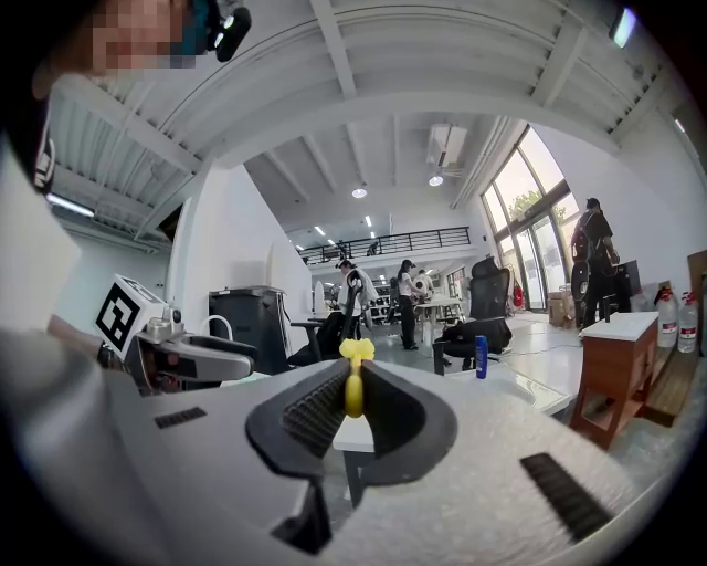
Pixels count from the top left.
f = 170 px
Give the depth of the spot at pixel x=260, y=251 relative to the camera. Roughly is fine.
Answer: 3.0 m.
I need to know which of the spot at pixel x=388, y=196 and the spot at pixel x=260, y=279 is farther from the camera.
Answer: The spot at pixel x=388, y=196.
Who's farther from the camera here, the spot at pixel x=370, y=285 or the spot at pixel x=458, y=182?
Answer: The spot at pixel x=458, y=182.
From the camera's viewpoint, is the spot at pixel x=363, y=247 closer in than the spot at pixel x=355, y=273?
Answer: Nope.
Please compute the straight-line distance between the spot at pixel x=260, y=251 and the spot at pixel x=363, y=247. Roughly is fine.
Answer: 4.6 m.
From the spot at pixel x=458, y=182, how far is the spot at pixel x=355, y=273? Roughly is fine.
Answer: 6.8 m.
